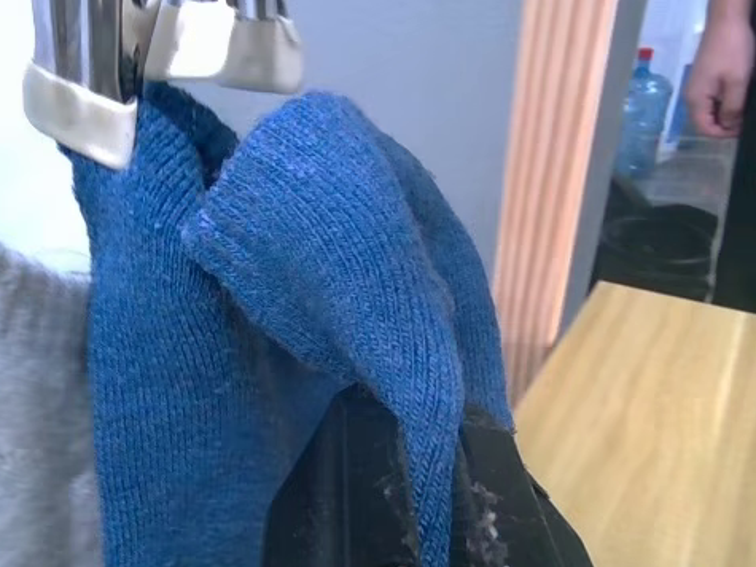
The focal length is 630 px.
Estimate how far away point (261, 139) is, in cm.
7.7
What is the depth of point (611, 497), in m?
0.30
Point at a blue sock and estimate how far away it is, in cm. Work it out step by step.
Position in the image: (158, 405)
Endpoints: (96, 427), (504, 396)
Span in pixels = √((504 - 96)² + (427 - 396)²) = 409 px
Real span ≈ 6.2 cm
Depth = focal length × real span / span in pixels = 630 × 6.2 / 409 = 9.6 cm
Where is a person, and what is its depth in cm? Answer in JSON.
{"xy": [747, 88], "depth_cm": 73.9}
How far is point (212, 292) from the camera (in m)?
0.09
